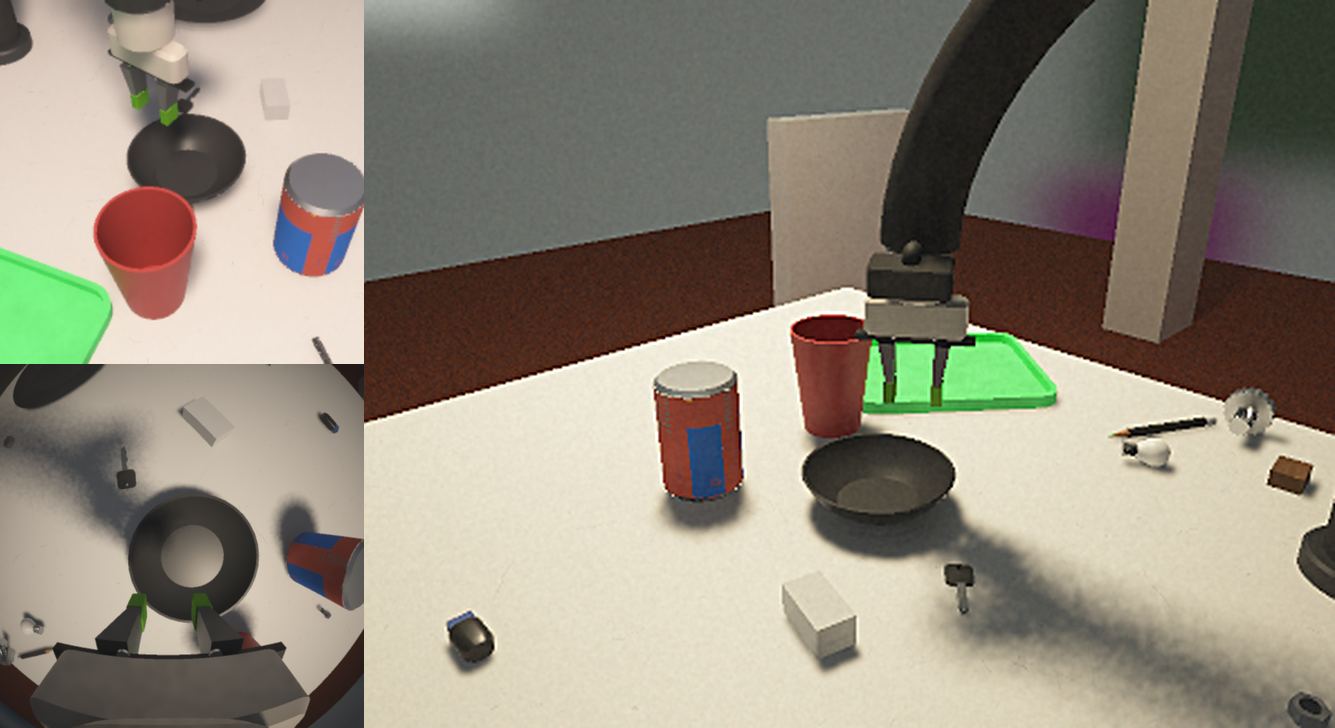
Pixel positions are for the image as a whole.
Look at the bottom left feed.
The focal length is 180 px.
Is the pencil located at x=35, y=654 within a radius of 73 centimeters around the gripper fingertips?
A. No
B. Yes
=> B
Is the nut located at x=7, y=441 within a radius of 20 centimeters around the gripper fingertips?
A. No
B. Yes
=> A
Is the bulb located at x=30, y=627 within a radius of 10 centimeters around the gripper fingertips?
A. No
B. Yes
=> A
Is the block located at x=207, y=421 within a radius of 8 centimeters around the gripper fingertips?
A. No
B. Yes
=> A
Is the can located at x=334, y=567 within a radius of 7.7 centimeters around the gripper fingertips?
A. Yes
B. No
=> B
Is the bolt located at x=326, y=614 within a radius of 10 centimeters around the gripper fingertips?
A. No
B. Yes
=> A
